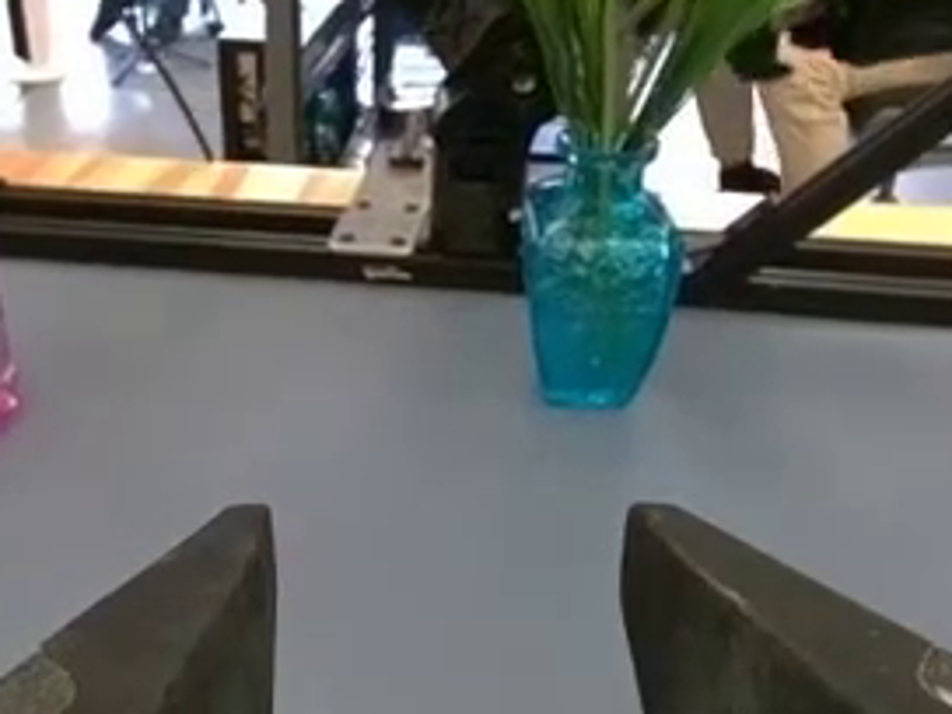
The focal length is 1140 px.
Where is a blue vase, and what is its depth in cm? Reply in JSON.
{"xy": [600, 243], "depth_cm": 49.7}
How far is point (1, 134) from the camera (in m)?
3.393
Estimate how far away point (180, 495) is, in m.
0.488
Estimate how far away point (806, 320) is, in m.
0.620
